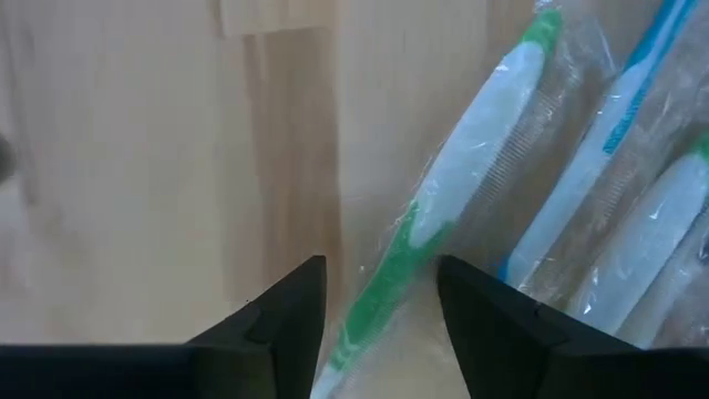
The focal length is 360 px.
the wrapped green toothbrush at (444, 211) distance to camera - 100 mm.
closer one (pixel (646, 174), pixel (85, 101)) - Pixel (646, 174).
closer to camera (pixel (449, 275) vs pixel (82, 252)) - Pixel (449, 275).
